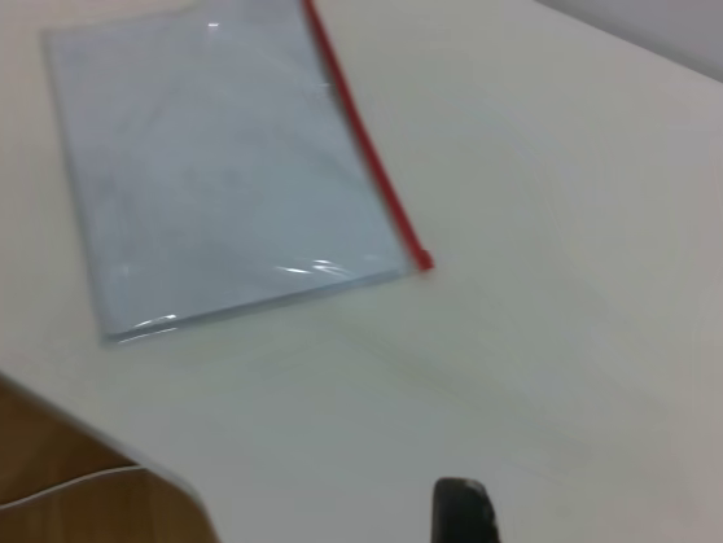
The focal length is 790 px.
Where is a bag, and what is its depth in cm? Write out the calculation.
Position in the image: (211, 169)
Edges: (73, 189), (359, 123)
Apparent size = √((359 - 73)² + (189 - 123)²) = 294 px
Real size ≈ 23.1 cm
Distance from the camera = focal length · real size / apparent size = 790 · 23.1 / 294 = 62.1 cm
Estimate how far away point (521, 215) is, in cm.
61.3
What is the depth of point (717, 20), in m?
0.712
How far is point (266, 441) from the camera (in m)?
0.495
